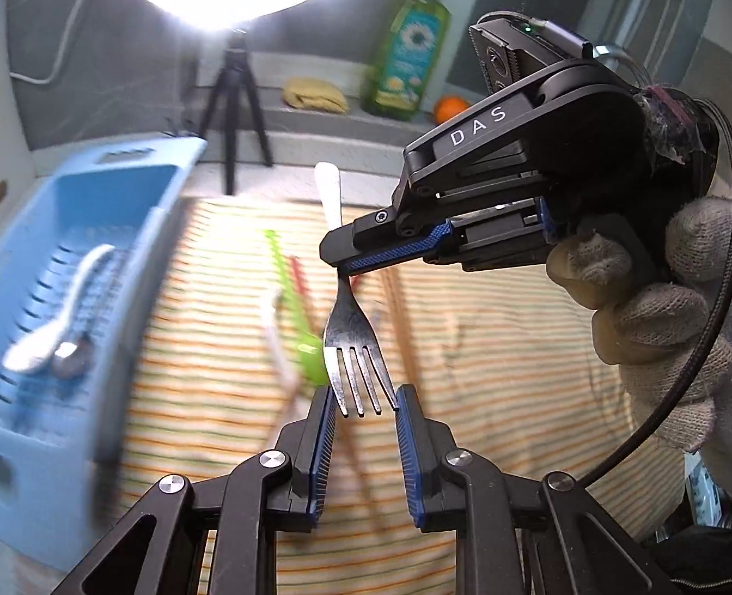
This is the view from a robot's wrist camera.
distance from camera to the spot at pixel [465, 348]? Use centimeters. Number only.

26.5

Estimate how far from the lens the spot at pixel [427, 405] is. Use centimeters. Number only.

22.5

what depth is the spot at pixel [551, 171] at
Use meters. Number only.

0.096

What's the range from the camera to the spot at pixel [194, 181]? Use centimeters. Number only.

38.6

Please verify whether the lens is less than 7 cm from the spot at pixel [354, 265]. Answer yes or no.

no

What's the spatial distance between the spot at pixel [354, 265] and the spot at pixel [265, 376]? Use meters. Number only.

0.103

